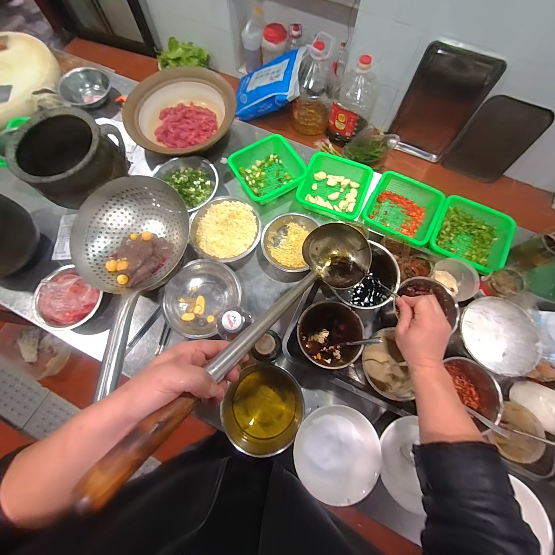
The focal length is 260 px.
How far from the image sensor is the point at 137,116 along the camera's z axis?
787mm

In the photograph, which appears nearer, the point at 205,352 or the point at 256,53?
the point at 205,352

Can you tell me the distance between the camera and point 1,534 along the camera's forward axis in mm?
231

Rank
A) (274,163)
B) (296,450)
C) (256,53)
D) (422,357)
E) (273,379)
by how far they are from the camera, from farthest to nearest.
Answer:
(256,53) → (274,163) → (273,379) → (296,450) → (422,357)

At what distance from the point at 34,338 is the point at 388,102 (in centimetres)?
256.6

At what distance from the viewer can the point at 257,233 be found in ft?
2.230

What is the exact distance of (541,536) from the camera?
0.432m

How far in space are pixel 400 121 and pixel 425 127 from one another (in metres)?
0.167

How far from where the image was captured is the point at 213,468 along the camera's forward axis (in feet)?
1.154

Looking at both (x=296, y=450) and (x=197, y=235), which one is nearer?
(x=296, y=450)

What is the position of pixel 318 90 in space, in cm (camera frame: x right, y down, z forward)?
(29.2, -134.7, 187.5)

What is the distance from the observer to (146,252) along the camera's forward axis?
64.4 centimetres

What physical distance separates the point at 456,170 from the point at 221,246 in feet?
6.706

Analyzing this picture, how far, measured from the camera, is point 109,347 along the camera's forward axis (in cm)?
48.8

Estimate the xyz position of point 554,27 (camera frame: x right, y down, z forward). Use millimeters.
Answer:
(1319, -1189, 1244)

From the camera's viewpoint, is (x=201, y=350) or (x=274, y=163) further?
(x=274, y=163)

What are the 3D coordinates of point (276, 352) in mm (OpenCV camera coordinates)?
(-1, 131, 454)

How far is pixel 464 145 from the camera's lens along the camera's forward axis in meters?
1.768

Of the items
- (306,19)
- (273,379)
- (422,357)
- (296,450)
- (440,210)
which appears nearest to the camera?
(422,357)

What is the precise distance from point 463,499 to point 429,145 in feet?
6.998

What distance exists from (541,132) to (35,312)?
8.245 ft

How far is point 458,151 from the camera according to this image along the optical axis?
181.7cm

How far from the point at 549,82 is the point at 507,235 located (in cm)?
150.5
